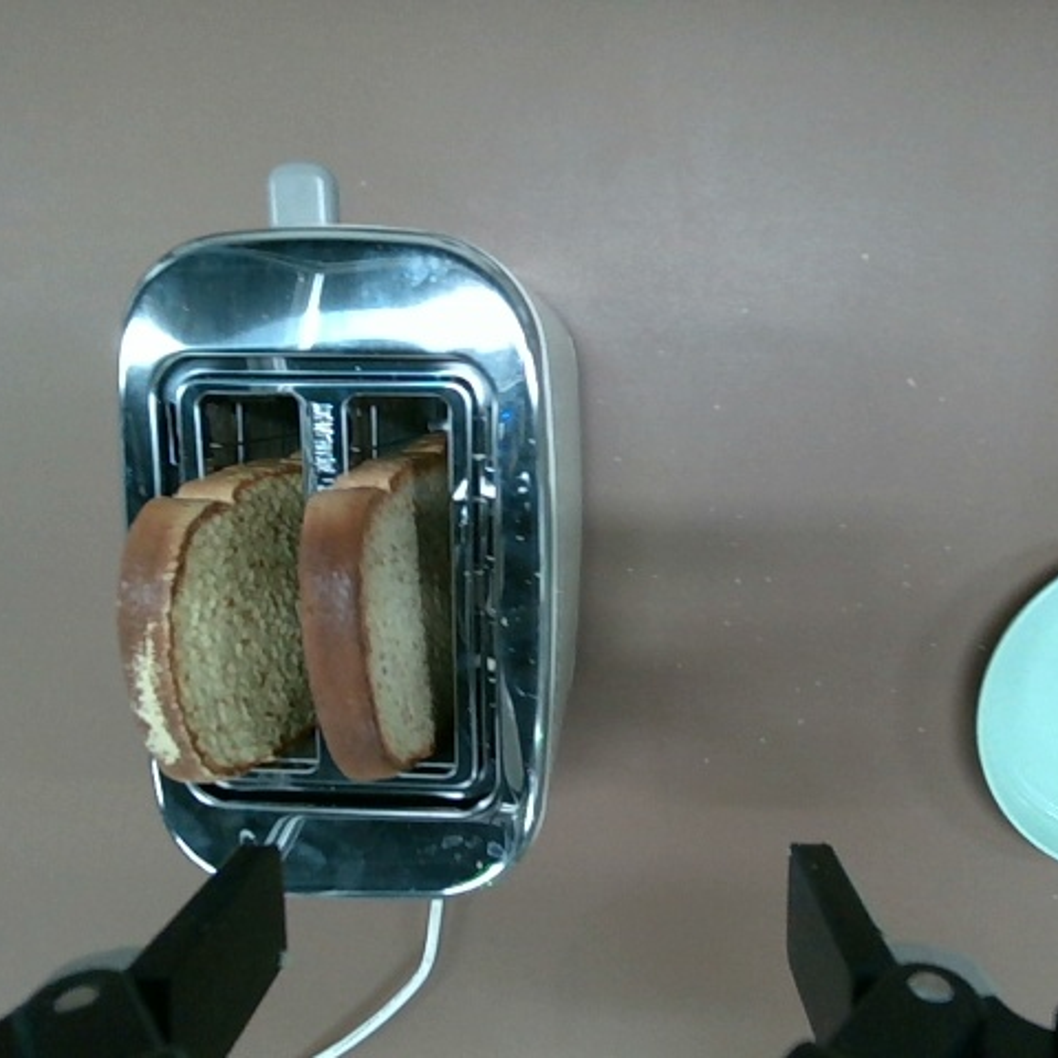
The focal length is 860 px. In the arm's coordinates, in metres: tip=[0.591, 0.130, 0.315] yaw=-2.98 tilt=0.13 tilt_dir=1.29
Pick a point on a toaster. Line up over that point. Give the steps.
Toaster: pixel (314, 336)
Going straight down, the gripper lands at: (607, 531)
Offset right in the picture ≈ -0.089 m
Offset up in the picture ≈ 0.105 m
Picture right, in the arm's axes = (cos(yaw), sin(yaw)) = (cos(-2.98), sin(-2.98)) = (-0.987, -0.161)
Picture up, in the arm's axes = (-sin(yaw), cos(yaw)) = (0.161, -0.987)
Move = offset right × picture right + offset up × picture up = -0.089 × (-0.987, -0.161) + 0.105 × (0.161, -0.987) = (0.105, -0.089) m
Goal = tip + move = (0.591, 0.130) + (0.105, -0.089) = (0.696, 0.041) m
Distance to move = √(0.105² + (-0.089)²) = 0.138 m
Lined up already (within 0.02 m)? 0.138 ≥ 0.02, so no
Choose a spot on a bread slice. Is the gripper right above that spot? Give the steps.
Bread slice: pixel (206, 600)
Going straight down, the gripper lands at: (607, 531)
Offset right in the picture ≈ -0.121 m
Offset up in the picture ≈ 0.022 m (as if seen from straight overhead; perspective puts the point's pixel below the landing spot)
Picture right, in the arm's axes = (cos(yaw), sin(yaw)) = (cos(-2.98), sin(-2.98)) = (-0.987, -0.161)
Picture up, in the arm's axes = (-sin(yaw), cos(yaw)) = (0.161, -0.987)
Move = offset right × picture right + offset up × picture up = -0.121 × (-0.987, -0.161) + 0.022 × (0.161, -0.987) = (0.123, -0.002) m
Goal = tip + move = (0.591, 0.130) + (0.123, -0.002) = (0.714, 0.128) m
Distance to move = √(0.123² + (-0.002)²) = 0.123 m
Lined up (within 0.02 m)? 0.123 ≥ 0.02, so no
